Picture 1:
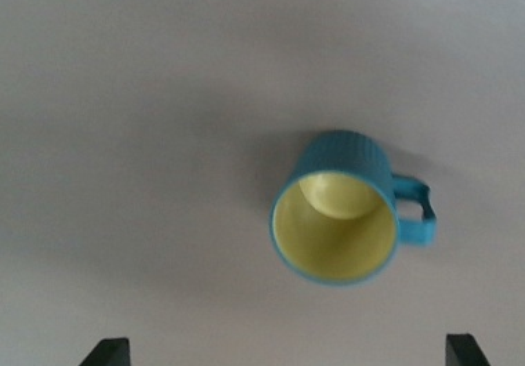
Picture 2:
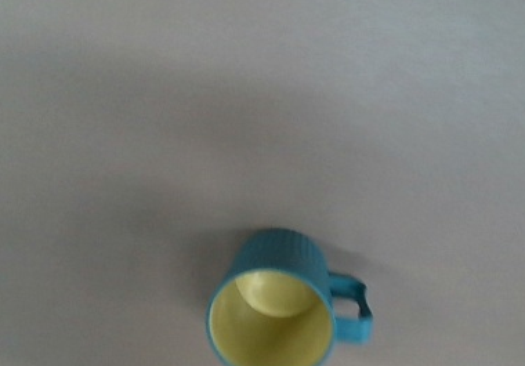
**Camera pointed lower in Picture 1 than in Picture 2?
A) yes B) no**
A

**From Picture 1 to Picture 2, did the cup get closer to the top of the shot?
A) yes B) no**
B

